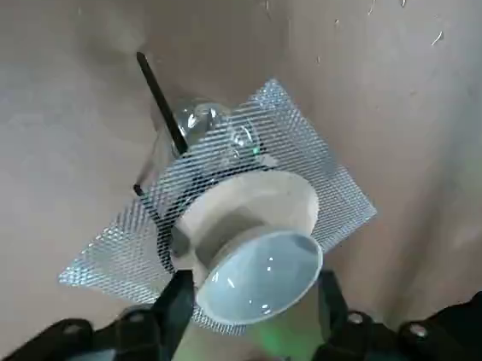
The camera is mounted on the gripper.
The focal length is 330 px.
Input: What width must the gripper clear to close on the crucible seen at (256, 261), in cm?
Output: 5.9 cm
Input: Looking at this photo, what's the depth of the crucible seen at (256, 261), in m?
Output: 0.149 m
